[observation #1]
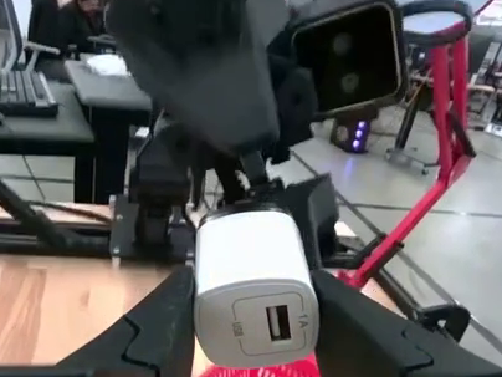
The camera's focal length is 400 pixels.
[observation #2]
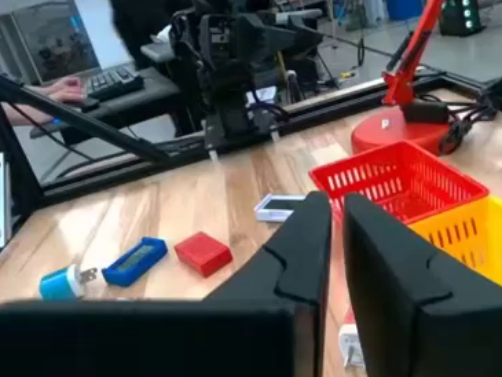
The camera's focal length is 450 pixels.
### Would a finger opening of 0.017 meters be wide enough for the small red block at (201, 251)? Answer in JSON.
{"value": false}

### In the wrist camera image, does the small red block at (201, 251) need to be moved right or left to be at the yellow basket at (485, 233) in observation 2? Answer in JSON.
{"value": "right"}

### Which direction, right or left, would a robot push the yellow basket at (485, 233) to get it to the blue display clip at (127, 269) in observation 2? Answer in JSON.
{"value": "left"}

